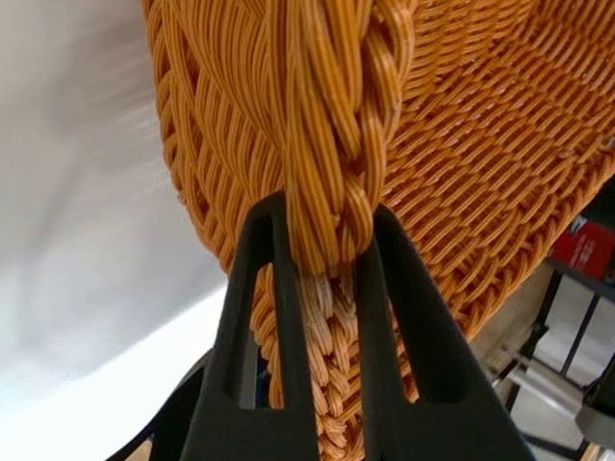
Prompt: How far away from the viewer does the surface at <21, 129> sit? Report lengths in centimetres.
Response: Roughly 18.5 cm.

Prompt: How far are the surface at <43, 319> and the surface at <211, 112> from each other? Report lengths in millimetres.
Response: Just about 126 mm.

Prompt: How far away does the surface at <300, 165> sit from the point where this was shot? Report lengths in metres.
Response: It's 0.103 m away.

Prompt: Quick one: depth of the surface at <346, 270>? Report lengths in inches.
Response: Around 4.5 in.

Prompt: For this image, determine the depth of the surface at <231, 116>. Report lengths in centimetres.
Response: That's 13.7 cm.

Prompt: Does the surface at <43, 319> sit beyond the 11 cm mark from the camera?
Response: Yes.

